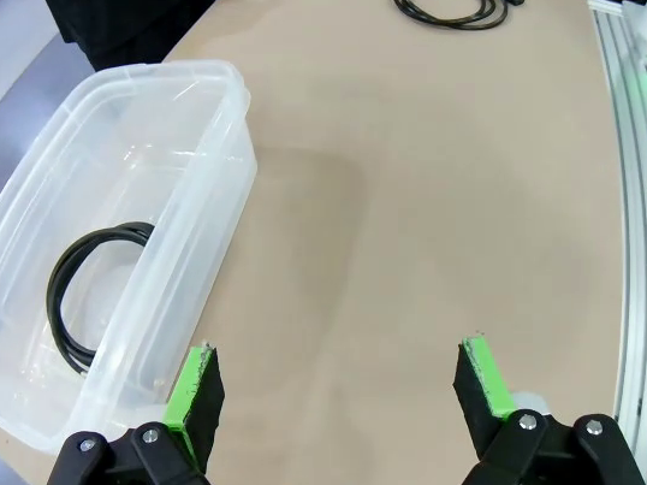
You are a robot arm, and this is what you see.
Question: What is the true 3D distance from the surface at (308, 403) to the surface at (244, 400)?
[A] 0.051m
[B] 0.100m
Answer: [A] 0.051m

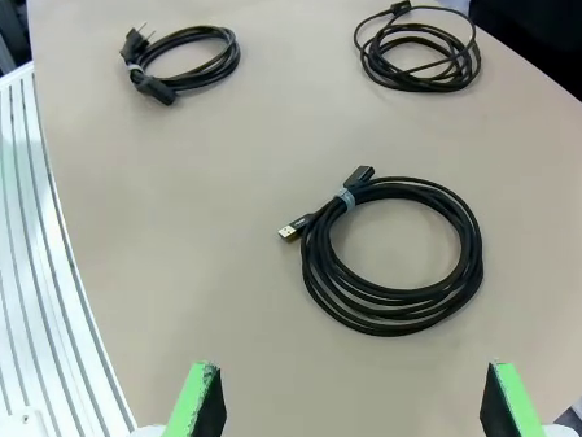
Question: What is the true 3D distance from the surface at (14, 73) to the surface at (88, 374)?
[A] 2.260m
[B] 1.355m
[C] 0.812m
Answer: [C] 0.812m

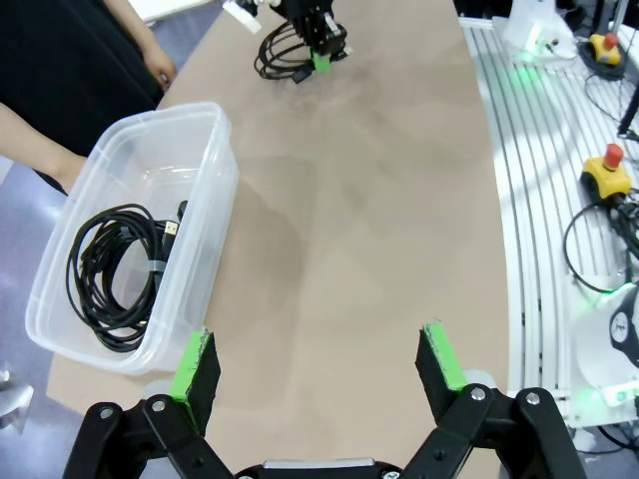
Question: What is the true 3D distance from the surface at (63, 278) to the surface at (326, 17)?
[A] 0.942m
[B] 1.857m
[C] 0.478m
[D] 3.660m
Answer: [C] 0.478m

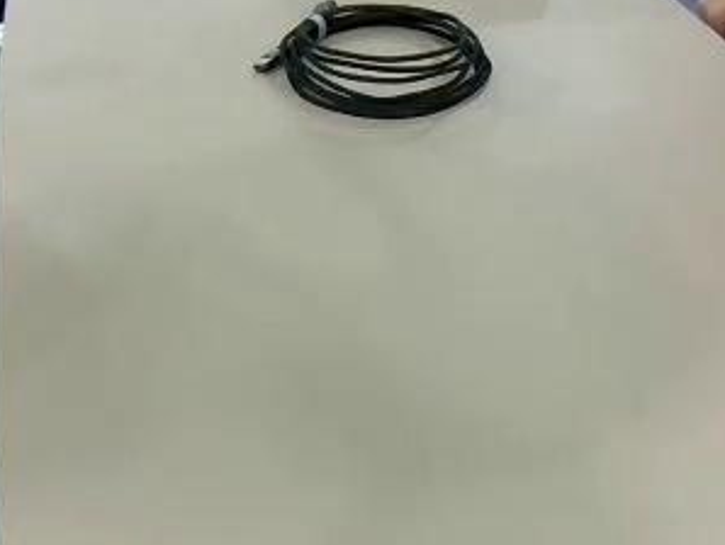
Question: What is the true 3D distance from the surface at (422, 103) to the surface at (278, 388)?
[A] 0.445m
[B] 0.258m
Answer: [B] 0.258m

